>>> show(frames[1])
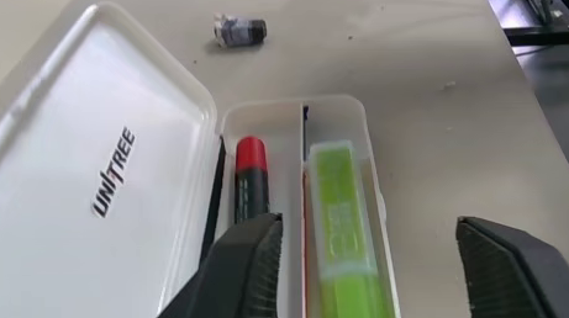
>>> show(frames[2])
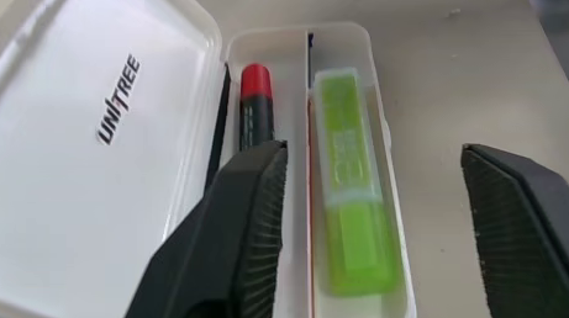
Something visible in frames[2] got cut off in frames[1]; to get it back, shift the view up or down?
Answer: down
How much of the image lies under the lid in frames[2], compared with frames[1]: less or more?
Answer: more
